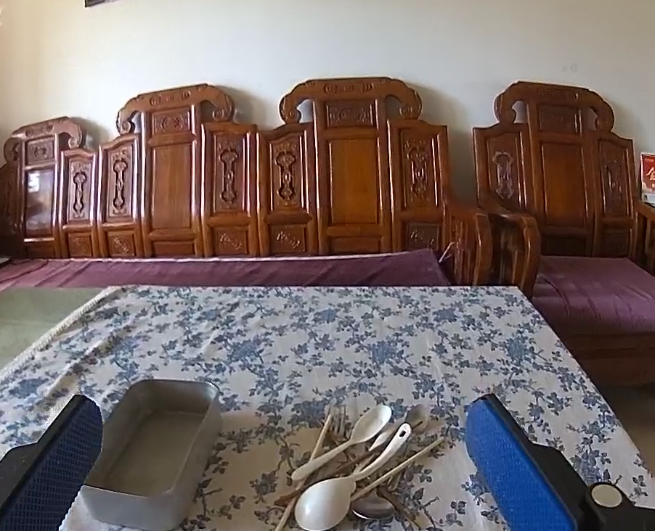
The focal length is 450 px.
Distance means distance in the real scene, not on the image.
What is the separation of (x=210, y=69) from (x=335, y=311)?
4.096 ft

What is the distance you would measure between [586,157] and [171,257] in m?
1.68

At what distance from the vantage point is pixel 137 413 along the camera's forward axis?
532 mm

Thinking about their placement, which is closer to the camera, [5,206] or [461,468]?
[461,468]

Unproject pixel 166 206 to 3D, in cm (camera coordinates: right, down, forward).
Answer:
(-63.7, -24.0, 169.4)

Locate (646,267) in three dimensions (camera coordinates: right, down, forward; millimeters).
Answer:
(1217, -2, 1382)

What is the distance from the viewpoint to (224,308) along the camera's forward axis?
0.91 metres

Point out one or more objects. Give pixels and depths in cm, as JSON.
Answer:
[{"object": "empty grey rectangular metal tin", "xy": [153, 458], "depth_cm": 47.1}, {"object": "blue-floral tablecloth", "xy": [360, 338], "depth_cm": 77.4}, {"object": "carved wooden sofa", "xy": [287, 171], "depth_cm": 163.6}]

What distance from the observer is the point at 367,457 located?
1.549 feet

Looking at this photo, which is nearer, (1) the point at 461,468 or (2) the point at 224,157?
(1) the point at 461,468

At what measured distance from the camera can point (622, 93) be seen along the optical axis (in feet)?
4.80

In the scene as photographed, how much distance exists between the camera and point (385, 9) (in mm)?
1502

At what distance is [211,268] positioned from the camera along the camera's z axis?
5.001 ft

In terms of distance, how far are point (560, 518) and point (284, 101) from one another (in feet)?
5.53

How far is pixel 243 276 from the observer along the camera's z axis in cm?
144.0

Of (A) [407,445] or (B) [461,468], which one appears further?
(A) [407,445]

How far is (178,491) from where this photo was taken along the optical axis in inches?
14.82

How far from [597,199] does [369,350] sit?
1314 millimetres
